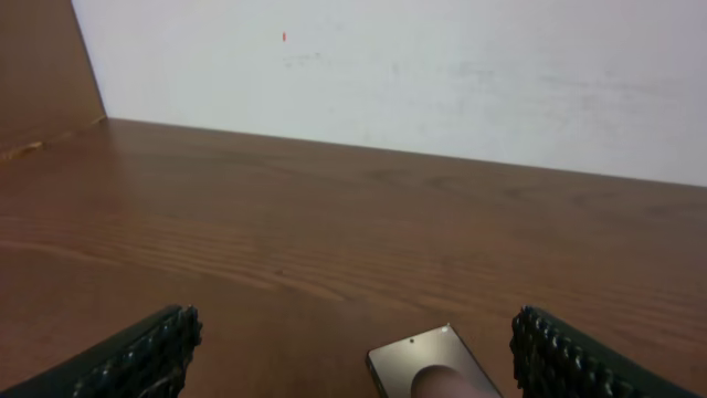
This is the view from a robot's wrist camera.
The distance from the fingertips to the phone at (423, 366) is eight inches.
